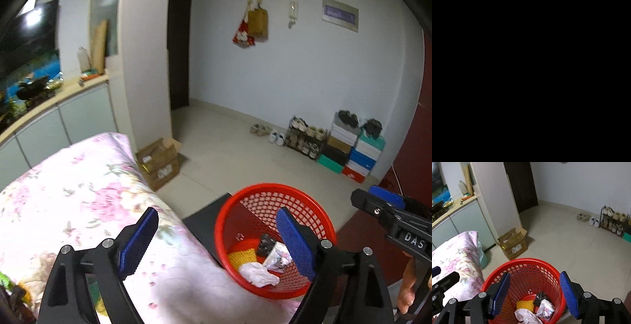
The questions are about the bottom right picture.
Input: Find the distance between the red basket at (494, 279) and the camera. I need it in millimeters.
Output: Around 272 millimeters.
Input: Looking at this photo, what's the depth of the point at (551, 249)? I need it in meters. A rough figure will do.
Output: Roughly 1.24 meters.
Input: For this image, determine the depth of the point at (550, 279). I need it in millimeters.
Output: Close to 271 millimeters.
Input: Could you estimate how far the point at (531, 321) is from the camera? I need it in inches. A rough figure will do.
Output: Close to 11 inches.
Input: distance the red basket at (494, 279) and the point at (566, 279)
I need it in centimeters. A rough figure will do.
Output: About 23 centimeters apart.
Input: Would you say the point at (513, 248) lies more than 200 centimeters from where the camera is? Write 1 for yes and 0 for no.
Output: 0
